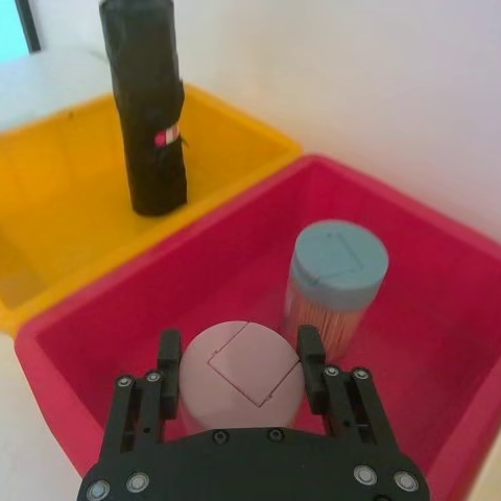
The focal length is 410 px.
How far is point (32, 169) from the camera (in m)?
0.337
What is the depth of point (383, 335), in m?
0.263
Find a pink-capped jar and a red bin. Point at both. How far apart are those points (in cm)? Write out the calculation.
Pink-capped jar: pixel (236, 381), depth ~ 15.1 cm
Red bin: pixel (471, 346), depth ~ 25.7 cm
Gap in the image plane ~ 15.2 cm
Depth gap = 25.7 - 15.1 = 10.6 cm
Distance = sqrt(gap in the image plane**2 + depth gap**2) = sqrt(15.2**2 + 10.6**2) = 18.5 cm
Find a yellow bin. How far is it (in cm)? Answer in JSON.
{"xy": [13, 223], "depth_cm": 34.1}
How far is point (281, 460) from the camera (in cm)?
10.6
